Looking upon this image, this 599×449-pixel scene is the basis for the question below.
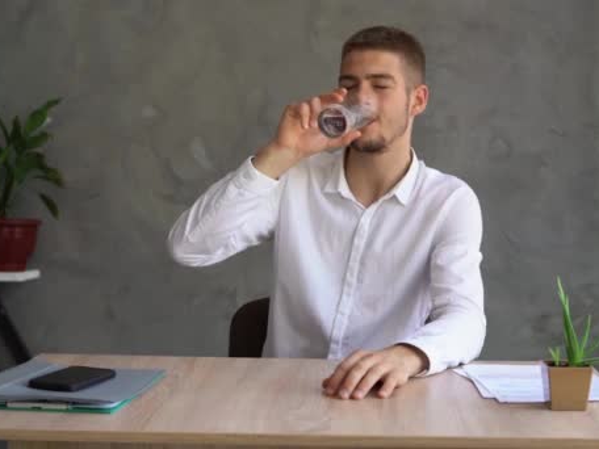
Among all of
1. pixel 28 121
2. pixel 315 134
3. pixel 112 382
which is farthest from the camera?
pixel 28 121

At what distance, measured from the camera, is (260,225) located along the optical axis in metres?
2.26

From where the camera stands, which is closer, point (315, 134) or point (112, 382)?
point (112, 382)

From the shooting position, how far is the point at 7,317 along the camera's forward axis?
337cm

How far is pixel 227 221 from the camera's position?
2.09m

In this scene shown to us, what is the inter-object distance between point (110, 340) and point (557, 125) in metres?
1.83

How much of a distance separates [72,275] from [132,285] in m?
0.23

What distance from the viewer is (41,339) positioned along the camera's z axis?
11.3 feet

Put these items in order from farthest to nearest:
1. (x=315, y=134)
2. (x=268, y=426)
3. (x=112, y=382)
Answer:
1. (x=315, y=134)
2. (x=112, y=382)
3. (x=268, y=426)

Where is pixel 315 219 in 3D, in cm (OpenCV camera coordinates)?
(4, -1, 225)

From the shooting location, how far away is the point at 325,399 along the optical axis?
1.49 metres

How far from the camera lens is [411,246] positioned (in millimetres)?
2178

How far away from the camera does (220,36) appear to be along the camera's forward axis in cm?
332

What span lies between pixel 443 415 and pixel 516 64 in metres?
2.10

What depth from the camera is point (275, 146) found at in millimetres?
2008

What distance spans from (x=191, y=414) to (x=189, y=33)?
2202mm

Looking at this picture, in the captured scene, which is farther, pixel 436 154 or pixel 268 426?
pixel 436 154

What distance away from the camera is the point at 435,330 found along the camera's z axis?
180 centimetres

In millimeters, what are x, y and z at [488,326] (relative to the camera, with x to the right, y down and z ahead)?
(688, 371, 3288)

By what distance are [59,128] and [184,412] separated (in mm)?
2219

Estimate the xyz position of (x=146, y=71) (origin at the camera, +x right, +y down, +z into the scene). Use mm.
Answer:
(-565, -565, 3358)

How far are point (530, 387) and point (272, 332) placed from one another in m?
0.83

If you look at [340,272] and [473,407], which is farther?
[340,272]
